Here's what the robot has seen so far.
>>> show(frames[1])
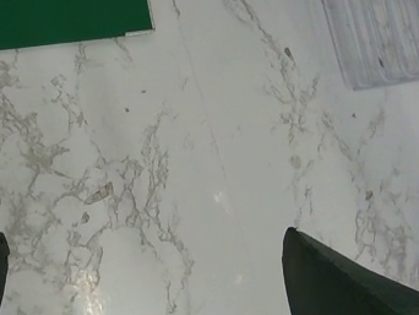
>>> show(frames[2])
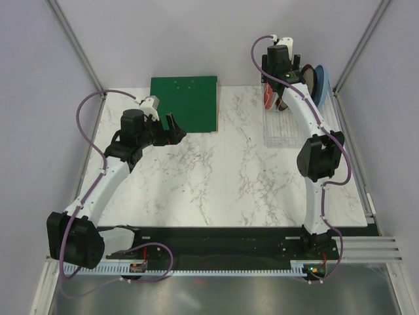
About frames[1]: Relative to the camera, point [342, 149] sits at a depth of 49.5 cm.
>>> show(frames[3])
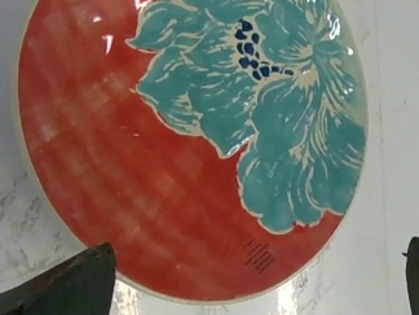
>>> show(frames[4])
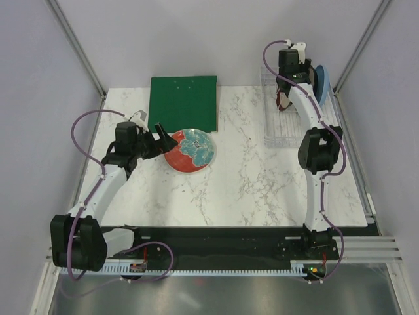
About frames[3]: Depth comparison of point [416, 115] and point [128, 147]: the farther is point [416, 115].
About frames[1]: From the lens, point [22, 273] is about 31.1 cm away.
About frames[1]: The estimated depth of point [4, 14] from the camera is 33.4 cm.
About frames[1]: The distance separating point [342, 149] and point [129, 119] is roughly 22.7 cm.
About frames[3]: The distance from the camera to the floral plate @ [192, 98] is 29.3 cm.
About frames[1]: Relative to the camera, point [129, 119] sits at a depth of 37.8 cm.
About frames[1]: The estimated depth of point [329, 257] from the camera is 12.0 cm.
